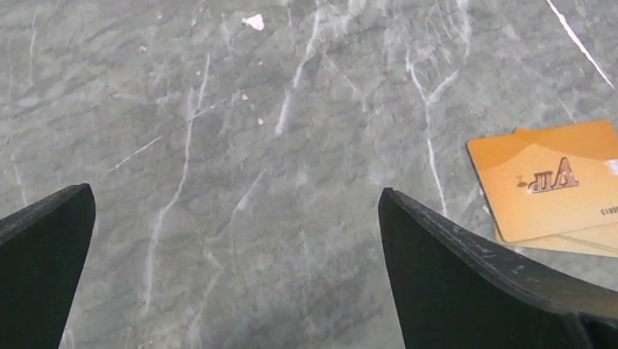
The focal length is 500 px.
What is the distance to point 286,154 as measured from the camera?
9.83 inches

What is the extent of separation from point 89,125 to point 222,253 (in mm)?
91

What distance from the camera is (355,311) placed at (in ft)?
0.752

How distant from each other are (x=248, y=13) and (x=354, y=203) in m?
0.121

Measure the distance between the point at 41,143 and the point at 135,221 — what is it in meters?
0.061

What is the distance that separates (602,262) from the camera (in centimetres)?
26.0

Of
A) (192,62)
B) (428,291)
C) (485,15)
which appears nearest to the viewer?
(428,291)

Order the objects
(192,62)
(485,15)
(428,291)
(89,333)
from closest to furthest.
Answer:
1. (428,291)
2. (89,333)
3. (192,62)
4. (485,15)

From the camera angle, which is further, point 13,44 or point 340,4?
point 340,4

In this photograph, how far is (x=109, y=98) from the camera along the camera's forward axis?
0.242m

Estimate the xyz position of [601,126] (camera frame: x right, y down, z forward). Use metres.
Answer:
(0.157, -0.027, 0.287)

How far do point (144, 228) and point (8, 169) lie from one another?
71 millimetres

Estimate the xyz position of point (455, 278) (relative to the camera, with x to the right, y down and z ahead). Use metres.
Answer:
(0.027, 0.019, 0.098)

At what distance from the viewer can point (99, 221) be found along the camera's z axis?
8.69 inches

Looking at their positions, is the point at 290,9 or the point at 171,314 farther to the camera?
the point at 290,9

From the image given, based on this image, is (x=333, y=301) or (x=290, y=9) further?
(x=290, y=9)

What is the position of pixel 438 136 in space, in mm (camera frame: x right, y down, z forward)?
(66, -20, 269)

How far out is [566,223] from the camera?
10.28 inches

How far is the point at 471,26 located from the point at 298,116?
124 mm

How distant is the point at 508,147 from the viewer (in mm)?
271

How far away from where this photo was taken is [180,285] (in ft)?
0.716

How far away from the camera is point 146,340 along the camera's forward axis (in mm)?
208

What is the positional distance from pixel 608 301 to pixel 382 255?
165mm
